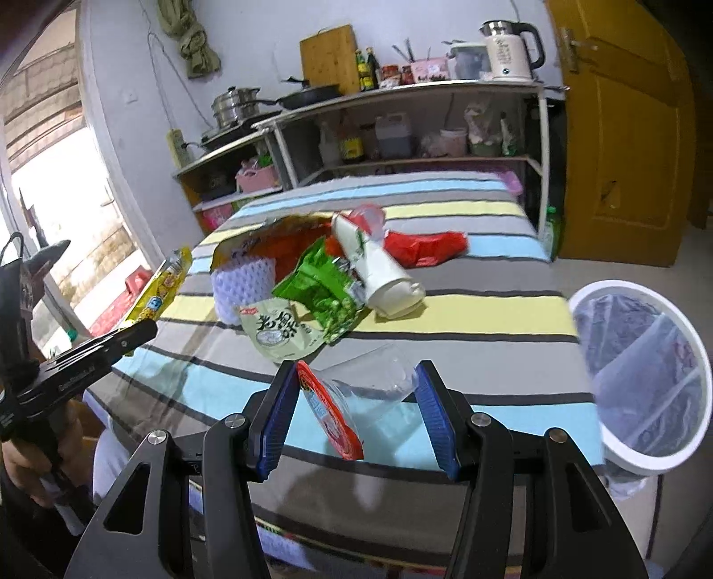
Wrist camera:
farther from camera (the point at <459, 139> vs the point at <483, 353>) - The point at <459, 139>.
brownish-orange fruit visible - No.
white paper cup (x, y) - <378, 271>
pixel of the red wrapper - <423, 247>
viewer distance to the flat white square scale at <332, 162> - Not found.
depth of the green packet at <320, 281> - 8.1 inches.
